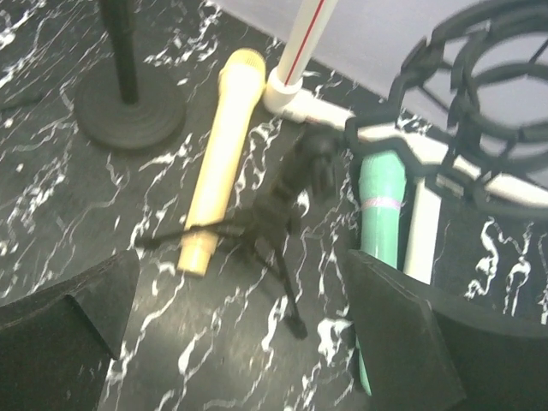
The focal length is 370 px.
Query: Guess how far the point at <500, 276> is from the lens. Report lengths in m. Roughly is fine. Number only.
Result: 0.42
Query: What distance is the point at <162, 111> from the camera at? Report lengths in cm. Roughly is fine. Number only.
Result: 36
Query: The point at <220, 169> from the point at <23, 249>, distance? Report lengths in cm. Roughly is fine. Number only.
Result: 18
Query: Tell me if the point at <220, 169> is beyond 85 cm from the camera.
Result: No.
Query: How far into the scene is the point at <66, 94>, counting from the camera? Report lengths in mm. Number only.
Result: 357
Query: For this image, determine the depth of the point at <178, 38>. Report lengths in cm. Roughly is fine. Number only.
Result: 42
